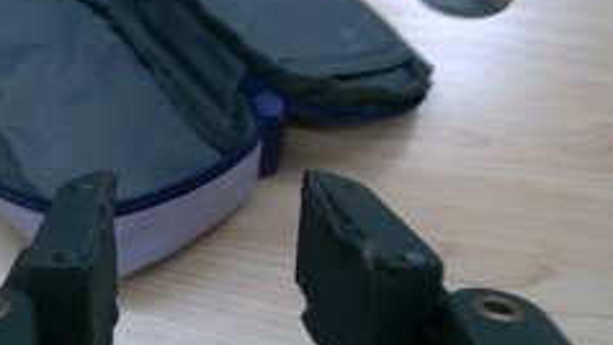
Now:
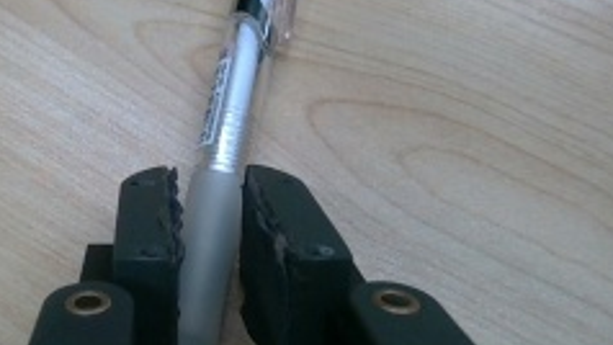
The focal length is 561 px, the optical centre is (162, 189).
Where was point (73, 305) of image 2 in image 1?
on the gripper
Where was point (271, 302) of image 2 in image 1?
on the gripper
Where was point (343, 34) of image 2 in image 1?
out of view
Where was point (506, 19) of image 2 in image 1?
out of view
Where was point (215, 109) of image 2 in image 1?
out of view
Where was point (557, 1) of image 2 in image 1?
out of view
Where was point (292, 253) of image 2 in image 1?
on the gripper
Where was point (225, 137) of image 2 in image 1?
out of view
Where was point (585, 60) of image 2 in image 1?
out of view
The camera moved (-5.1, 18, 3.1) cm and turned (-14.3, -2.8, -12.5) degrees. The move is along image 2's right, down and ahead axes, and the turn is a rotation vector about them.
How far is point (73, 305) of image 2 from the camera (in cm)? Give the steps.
Same point in image 1: it moves with the camera, so can't triangulate
Estimated depth ~ 7.0 cm
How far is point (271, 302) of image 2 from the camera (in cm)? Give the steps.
Same point in image 1: it moves with the camera, so can't triangulate
Estimated depth ~ 7.9 cm
